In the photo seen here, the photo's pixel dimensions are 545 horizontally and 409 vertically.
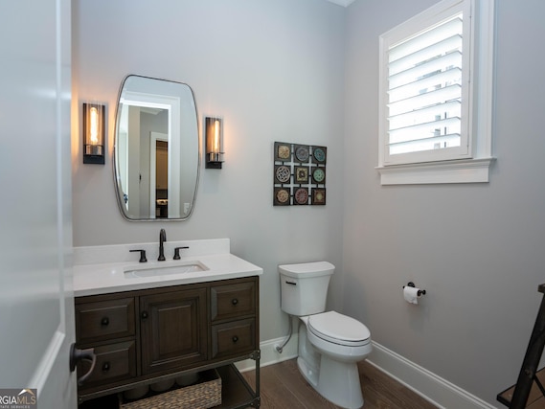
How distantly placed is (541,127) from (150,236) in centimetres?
231

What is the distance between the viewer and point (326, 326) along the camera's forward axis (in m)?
2.08

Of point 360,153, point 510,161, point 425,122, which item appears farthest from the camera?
point 360,153

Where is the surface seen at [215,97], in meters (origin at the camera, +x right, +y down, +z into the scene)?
(-0.41, -0.78, 2.26)

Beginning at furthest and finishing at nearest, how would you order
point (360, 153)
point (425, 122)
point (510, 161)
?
point (360, 153) > point (425, 122) > point (510, 161)

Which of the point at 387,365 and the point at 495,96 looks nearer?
the point at 495,96

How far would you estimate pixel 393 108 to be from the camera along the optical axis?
2.29 meters

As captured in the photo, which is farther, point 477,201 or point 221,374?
point 221,374

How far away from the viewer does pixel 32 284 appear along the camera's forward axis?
0.49 metres

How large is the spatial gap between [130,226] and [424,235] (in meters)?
1.96

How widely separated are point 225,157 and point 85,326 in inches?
53.0

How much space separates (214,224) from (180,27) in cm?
138

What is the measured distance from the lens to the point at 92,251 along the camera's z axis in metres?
1.93

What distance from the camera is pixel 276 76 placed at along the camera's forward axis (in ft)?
8.15

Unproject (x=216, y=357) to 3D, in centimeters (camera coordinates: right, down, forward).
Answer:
(-31, 87, 177)

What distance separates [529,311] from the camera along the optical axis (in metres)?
1.56

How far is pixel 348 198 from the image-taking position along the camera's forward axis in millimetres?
2748

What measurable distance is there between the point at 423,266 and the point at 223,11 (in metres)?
2.31

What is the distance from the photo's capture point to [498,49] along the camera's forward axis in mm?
1669

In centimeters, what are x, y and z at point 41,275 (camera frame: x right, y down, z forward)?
(-39, 12, 54)

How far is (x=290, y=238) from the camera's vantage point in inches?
102

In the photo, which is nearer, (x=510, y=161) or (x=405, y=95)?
(x=510, y=161)

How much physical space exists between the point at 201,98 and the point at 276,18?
94 centimetres
